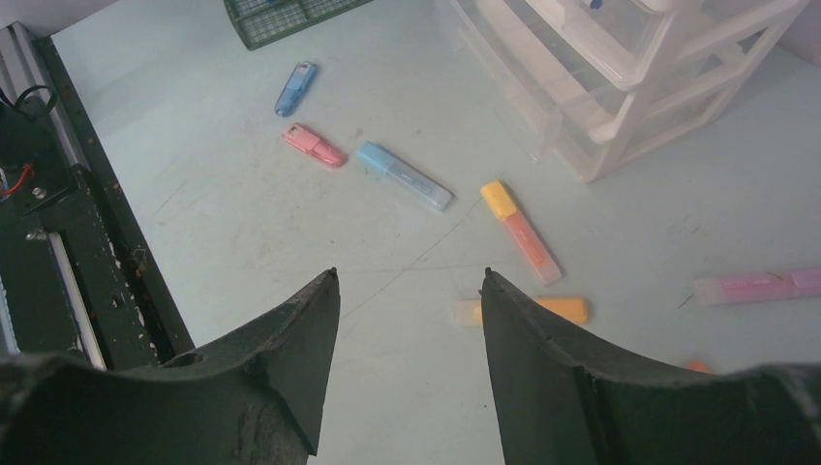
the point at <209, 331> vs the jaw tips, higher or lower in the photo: lower
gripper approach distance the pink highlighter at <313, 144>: 29.7 centimetres
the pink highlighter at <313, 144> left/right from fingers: 11.3 centimetres to the left
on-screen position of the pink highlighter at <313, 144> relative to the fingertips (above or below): above
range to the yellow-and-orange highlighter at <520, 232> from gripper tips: 27.0 centimetres
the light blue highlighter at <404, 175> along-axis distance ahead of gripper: 24.4 centimetres
